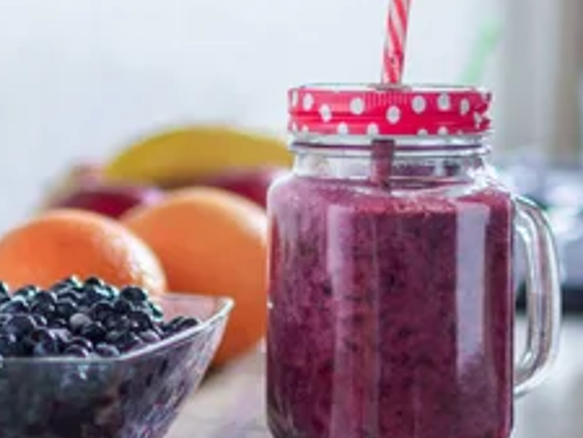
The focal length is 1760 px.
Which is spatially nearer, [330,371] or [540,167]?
[330,371]

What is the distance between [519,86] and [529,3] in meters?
0.15

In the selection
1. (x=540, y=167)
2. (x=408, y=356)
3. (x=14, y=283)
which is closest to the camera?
(x=408, y=356)

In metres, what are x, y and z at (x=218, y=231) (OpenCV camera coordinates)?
(-0.04, 0.01, 1.09)

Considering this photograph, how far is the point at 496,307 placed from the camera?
0.77 metres

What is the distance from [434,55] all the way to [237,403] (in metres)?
1.45

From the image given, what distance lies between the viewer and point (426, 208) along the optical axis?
2.48 ft

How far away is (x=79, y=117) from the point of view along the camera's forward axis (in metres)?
1.52

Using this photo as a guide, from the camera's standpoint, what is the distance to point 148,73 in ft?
5.36

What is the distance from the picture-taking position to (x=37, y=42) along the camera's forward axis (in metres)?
1.45

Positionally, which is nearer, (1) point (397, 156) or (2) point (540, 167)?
(1) point (397, 156)

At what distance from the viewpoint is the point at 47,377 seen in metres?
0.70

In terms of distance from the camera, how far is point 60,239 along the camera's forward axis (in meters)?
0.96

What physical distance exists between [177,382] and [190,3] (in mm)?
984

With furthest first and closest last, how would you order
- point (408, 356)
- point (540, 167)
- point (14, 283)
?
point (540, 167) > point (14, 283) > point (408, 356)

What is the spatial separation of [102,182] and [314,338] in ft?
1.89

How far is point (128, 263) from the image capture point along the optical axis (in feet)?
3.16

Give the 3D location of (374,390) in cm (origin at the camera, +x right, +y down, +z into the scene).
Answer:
(4, 7, 76)

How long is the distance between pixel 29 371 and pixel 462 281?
0.19 m

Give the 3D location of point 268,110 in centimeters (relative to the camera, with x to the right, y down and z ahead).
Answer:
(-3, -12, 190)

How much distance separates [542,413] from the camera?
1.05 meters

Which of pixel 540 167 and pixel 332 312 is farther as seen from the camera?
pixel 540 167

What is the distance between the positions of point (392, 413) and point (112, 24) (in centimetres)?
87
